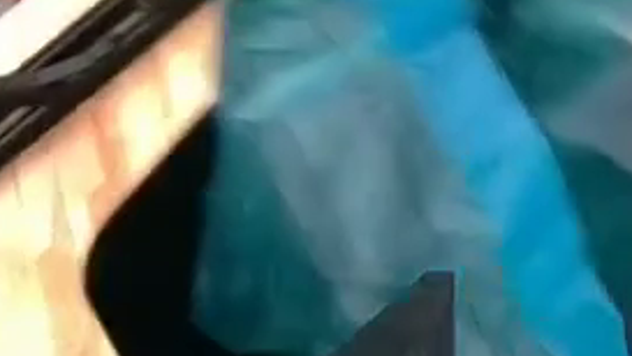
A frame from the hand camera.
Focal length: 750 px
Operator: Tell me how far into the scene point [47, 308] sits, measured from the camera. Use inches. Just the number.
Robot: 26.2
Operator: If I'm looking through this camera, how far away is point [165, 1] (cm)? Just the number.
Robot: 69.3
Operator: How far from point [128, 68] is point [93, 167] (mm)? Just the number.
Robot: 97
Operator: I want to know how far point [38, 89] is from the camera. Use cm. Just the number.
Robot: 72.1
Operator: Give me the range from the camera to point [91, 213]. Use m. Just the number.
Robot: 0.680
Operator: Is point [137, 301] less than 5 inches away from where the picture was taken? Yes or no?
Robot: no
